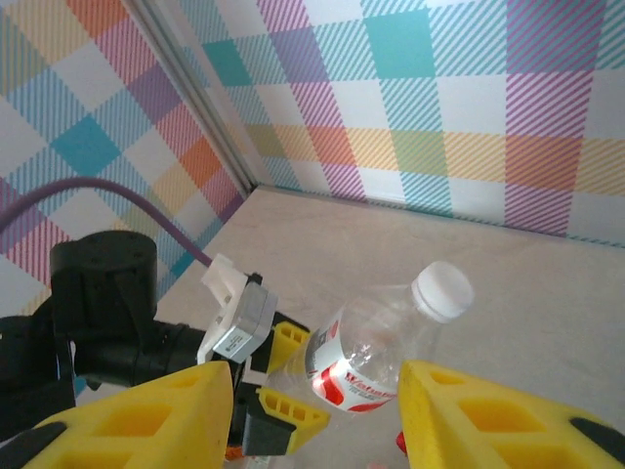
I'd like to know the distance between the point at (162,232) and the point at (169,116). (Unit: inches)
10 in
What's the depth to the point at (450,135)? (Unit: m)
0.57 m
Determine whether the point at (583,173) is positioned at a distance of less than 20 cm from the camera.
No
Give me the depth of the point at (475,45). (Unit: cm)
46 cm
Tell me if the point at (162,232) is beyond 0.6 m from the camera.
Yes
